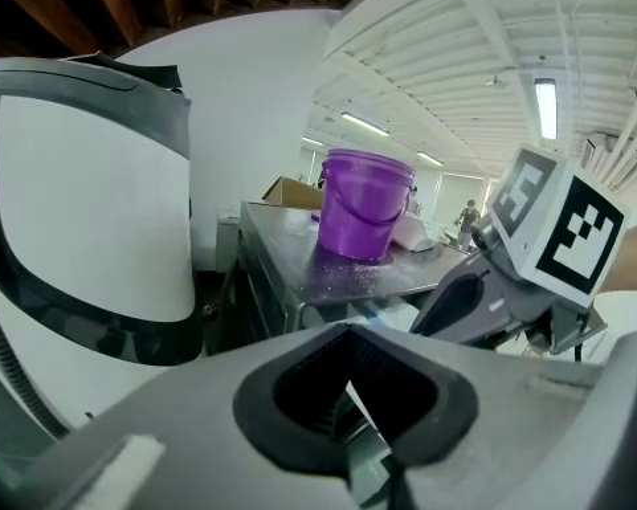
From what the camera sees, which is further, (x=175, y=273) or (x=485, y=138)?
(x=485, y=138)

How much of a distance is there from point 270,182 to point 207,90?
2.680 ft

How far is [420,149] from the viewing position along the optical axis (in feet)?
12.938

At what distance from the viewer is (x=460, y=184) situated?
391.3 cm

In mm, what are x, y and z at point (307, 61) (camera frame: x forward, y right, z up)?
(1160, -134, 1522)

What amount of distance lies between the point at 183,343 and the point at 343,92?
3.709 metres

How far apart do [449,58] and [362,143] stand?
3174mm

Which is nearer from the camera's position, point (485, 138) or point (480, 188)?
point (485, 138)

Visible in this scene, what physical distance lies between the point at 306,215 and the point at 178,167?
0.387m

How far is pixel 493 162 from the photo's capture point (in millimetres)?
3248

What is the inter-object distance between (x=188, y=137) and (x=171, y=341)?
0.353 m

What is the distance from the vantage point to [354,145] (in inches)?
169.00

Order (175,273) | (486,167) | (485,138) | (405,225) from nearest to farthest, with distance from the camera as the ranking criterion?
(175,273) < (405,225) < (485,138) < (486,167)

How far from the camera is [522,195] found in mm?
80

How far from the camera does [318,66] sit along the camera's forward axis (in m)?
1.222

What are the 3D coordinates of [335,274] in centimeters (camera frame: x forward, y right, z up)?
(24.7, 2.1, -2.5)

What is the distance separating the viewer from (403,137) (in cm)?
367.5

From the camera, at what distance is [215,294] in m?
1.449

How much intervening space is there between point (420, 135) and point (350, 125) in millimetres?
1558

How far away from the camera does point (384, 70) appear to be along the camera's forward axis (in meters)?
1.790

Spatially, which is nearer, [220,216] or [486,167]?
[220,216]

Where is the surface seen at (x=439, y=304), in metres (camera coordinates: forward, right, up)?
(0.169, 0.113, -0.050)

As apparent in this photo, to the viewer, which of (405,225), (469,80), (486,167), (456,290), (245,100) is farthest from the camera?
(486,167)
